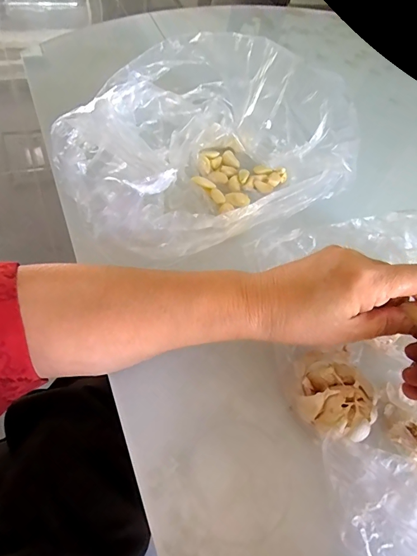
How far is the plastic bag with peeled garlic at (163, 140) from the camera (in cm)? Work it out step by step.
Edges: (67, 194), (342, 80)
Physical size ≈ 28.2 cm
Size in the image = sqrt((342 - 67)^2 + (194 - 80)^2) = 298 px
Focal length ≈ 370 px
Distance = focal length * physical size / size in the image = 370 * 28.2 / 298 = 35.0 cm
